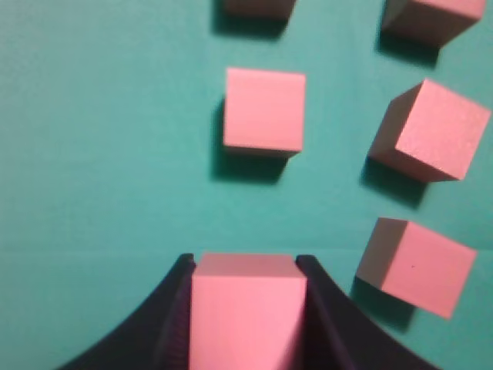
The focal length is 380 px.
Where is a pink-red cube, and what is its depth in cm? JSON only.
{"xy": [264, 109], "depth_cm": 14.5}
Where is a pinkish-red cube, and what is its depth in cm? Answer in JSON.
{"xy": [430, 22], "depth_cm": 16.1}
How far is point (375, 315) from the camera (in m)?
0.178
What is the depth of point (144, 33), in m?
0.171
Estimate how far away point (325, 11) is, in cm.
17.6
